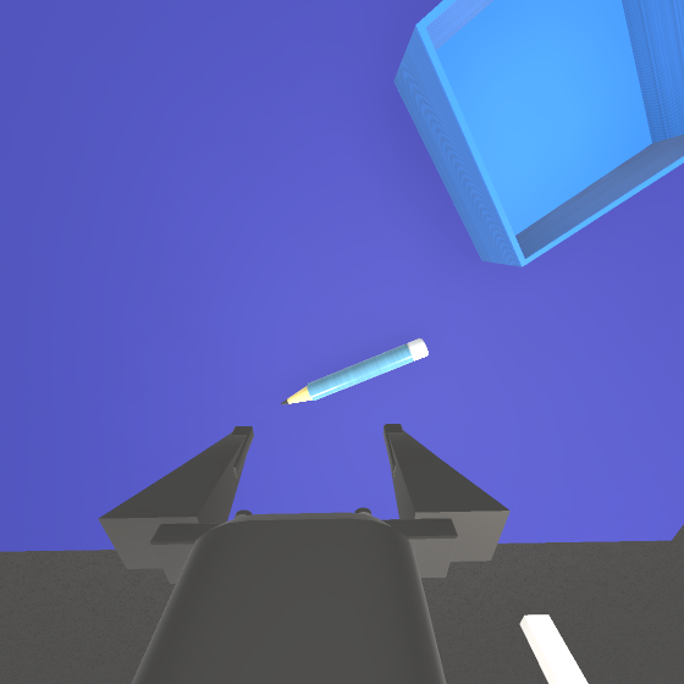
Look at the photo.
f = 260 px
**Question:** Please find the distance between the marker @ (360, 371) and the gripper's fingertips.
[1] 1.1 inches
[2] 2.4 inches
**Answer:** 2

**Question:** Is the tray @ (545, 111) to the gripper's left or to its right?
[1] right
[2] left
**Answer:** 1

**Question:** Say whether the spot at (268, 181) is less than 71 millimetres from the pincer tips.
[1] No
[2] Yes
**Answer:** 1

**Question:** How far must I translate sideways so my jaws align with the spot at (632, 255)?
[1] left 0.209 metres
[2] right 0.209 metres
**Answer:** 2

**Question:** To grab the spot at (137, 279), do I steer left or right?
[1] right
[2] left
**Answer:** 2

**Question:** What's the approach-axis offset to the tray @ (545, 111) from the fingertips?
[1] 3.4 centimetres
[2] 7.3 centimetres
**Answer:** 2

